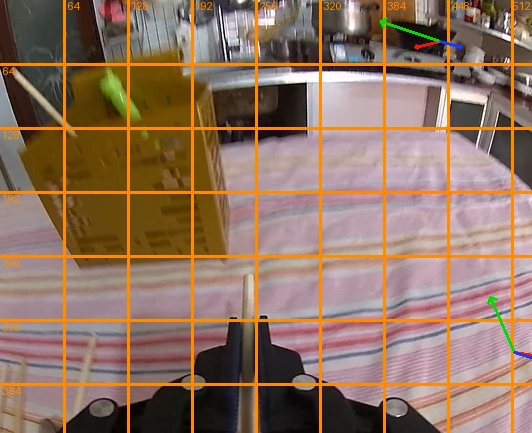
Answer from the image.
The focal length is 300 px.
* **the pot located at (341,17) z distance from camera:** 912 mm
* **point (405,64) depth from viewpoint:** 954 mm
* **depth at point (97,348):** 173 mm
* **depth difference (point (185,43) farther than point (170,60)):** 945 mm
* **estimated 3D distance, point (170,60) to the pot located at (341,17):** 1005 mm
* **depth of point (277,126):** 1161 mm
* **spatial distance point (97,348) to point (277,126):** 1101 mm
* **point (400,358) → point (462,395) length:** 51 mm
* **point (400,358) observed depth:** 158 mm
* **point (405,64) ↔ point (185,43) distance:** 936 mm
